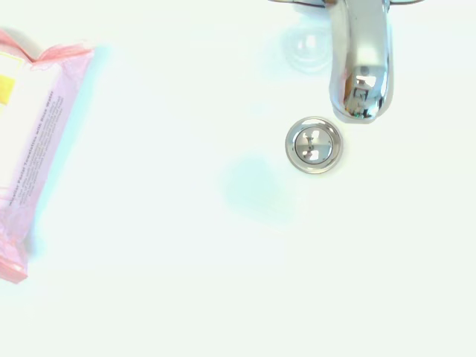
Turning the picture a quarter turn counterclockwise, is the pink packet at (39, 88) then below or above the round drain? Below.
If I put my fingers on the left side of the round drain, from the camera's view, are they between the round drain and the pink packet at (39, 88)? Yes.
